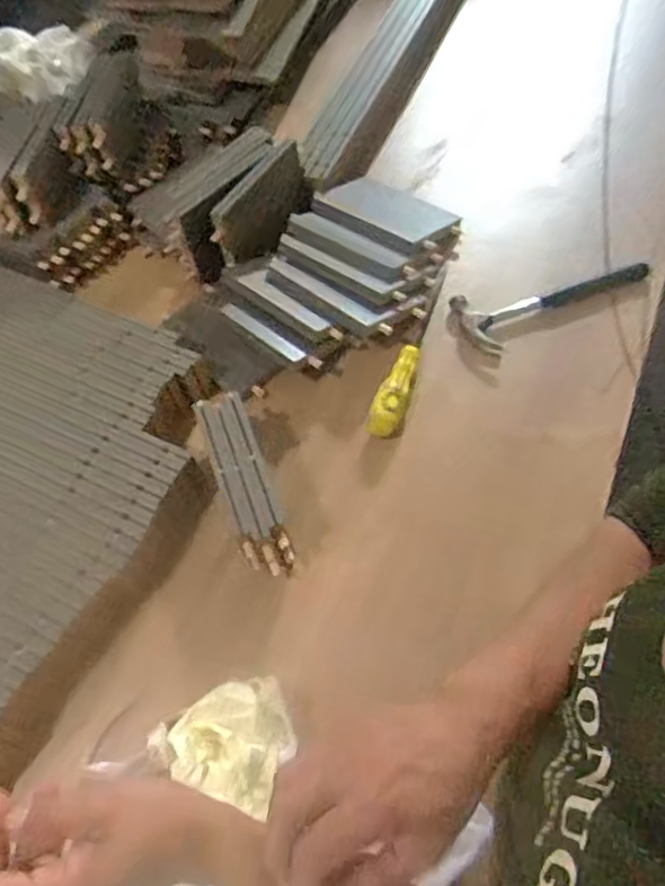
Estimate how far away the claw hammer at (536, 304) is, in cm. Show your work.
Opposite edges: (448, 307), (650, 271)
Physical size parallel to the image plane ≈ 24.0 cm
Size in pixels = √((650 - 448)² + (307 - 271)²) = 205 px
Focal length ≈ 660 px
Depth = focal length · physical size / size in pixels = 660 · 24.0 / 205 = 77.3 cm
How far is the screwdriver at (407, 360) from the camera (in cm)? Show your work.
Opposite edges: (442, 266), (394, 437)
Physical size parallel to the image plane ≈ 20.2 cm
Size in pixels = √((442 - 394)² + (437 - 266)²) = 178 px
Depth = focal length · physical size / size in pixels = 660 · 20.2 / 178 = 74.9 cm
